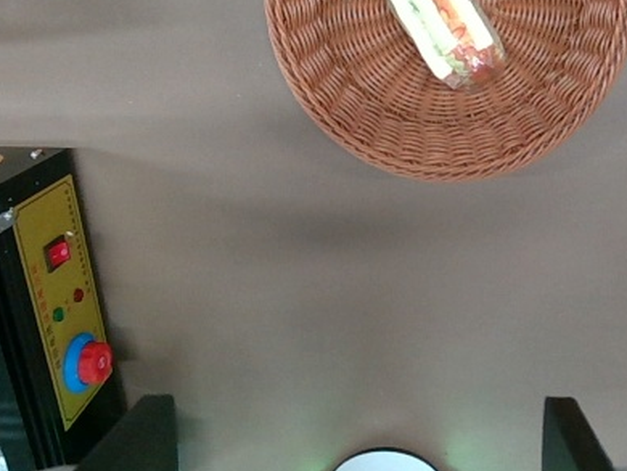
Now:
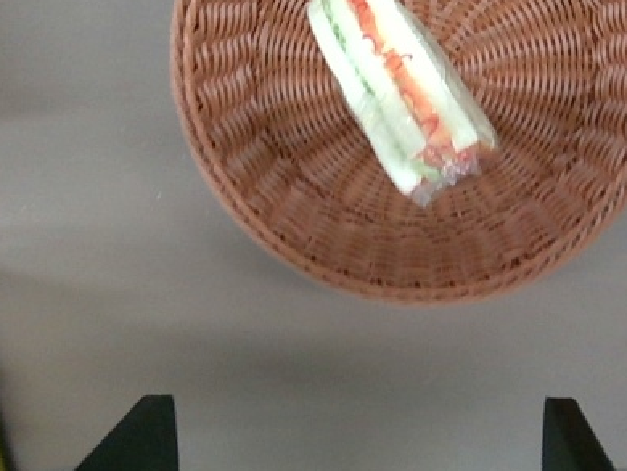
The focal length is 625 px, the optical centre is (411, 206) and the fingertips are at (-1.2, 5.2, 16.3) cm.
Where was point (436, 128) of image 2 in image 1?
[464, 34]
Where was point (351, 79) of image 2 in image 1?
[401, 0]
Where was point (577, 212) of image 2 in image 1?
[562, 113]
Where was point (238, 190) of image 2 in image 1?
[309, 86]
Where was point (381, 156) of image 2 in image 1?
[423, 54]
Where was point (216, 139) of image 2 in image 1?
[294, 46]
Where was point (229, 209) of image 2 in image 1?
[300, 100]
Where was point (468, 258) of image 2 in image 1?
[478, 146]
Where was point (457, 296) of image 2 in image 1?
[468, 174]
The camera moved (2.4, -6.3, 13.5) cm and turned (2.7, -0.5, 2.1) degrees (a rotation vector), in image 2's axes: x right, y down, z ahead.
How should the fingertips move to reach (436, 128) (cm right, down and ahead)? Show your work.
Same point in image 1: (464, 34)
Lens distortion: small
Corrected for the turn = (464, 34) rotated by (-2.7, 0.5, -2.1) degrees = (463, 63)
Shift in y = 63 - 128 = -65 px
Pixels from centre = 63 - 206 = -143 px
Depth = (focal length · move down - pixels from centre · move ahead) / shift = (625 · (-6.3) - (-143) · 13.5) / (-65) = (-3937.5 - (-1930.5)) / (-65) = -2007 / (-65) = 30.9 cm
Right of the camera = (x - centre x) · depth / focal length = (436 - 411) · 30.9 / 625 = 1.2 cm
Down from the camera = (y - centre y) · depth / focal length = (128 - 206) · 30.9 / 625 = -3.9 cm
Offset = (right, down, depth) - fingertips = (1.2, -3.9, 30.9) - (-1.2, 5.2, 16.3) = (2.4, -9.1, 14.6) cm
Would closing now pinch that exact spot? no
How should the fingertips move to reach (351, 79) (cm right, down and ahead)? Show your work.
Same point in image 1: (401, 0)
Lens distortion: small
Corrected for the turn = (401, 0) rotated by (-2.7, 0.5, -2.1) degrees = (400, 33)
Shift in x = 400 - 351 = 49 px
Pixels from centre = 400 - 411 = -11 px
Depth = (focal length · move right - pixels from centre · move ahead) / shift = (625 · 2.4 - (-11) · 13.5) / 49 = (1500 - (-148.5)) / 49 = 1648.5 / 49 = 33.6 cm
Right of the camera = (x - centre x) · depth / focal length = (351 - 411) · 33.6 / 625 = -3.2 cm
Down from the camera = (y - centre y) · depth / focal length = (79 - 206) · 33.6 / 625 = -6.8 cm
Offset = (right, down, depth) - fingertips = (-3.2, -6.8, 33.6) - (-1.2, 5.2, 16.3) = (-2.0, -12.0, 17.3) cm
Would closing now pinch that exact spot? no
